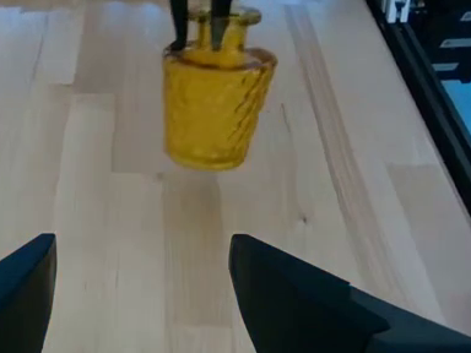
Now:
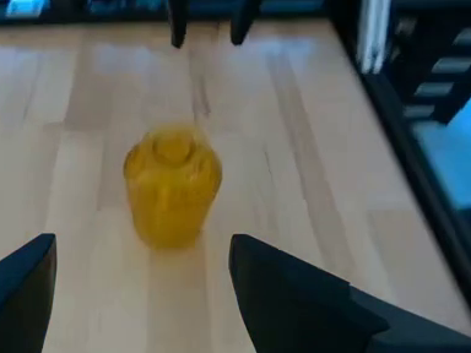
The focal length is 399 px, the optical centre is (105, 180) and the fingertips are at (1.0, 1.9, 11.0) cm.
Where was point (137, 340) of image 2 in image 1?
[155, 300]
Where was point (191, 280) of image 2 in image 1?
[210, 240]
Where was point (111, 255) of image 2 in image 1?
[126, 218]
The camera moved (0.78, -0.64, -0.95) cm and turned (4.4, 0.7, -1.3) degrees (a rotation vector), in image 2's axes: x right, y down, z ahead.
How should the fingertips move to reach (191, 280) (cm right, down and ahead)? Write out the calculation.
Same point in image 1: (210, 240)
Lens distortion: small, but the parallax is too slight for a reliable depth
Estimated depth ≈ 32.0 cm
Right of the camera = (x - centre x) × depth / focal length = (191 - 105) × 32.0 / 399 = 6.9 cm
Down from the camera = (y - centre y) × depth / focal length = (280 - 180) × 32.0 / 399 = 8.0 cm
From the fingertips = (right, down, depth) - fingertips = (6.9, 8.0, 32.0) - (1.0, 1.9, 11.0) = (5.9, 6.1, 21.0) cm
If I closed now, would that point be between the fingertips? no
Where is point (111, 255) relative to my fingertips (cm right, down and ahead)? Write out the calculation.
Same point in image 1: (126, 218)
Lens distortion: small
Corrected for the turn = (126, 218) rotated by (-4.4, -0.7, 1.3) degrees = (120, 250)
Shift in x = 120 - 111 = 9 px, too small to triangulate
Estimated depth ≈ 33.8 cm
Right of the camera = (x - centre x) × depth / focal length = (111 - 105) × 33.8 / 399 = 0.5 cm
Down from the camera = (y - centre y) × depth / focal length = (255 - 180) × 33.8 / 399 = 6.4 cm
From the fingertips = (right, down, depth) - fingertips = (0.5, 6.4, 33.8) - (1.0, 1.9, 11.0) = (-0.5, 4.5, 22.8) cm
If I closed now, would that point be between the fingertips? no
